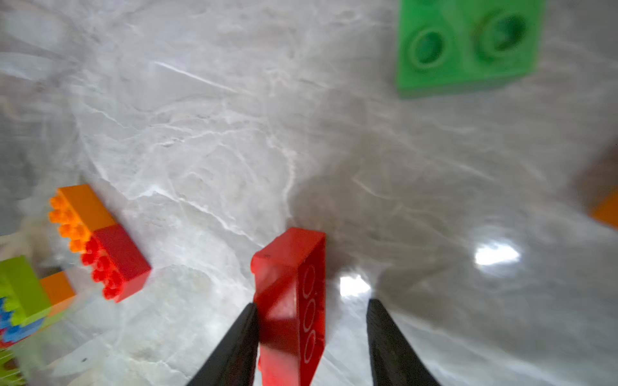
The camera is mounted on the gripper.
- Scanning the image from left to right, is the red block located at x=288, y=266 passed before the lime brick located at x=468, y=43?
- Yes
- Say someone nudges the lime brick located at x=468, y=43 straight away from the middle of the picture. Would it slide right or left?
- Right
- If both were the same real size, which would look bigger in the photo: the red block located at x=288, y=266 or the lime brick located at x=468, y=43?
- The lime brick
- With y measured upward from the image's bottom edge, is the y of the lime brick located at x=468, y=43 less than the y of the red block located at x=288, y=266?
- No
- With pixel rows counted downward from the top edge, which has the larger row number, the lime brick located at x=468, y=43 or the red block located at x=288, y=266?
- The red block
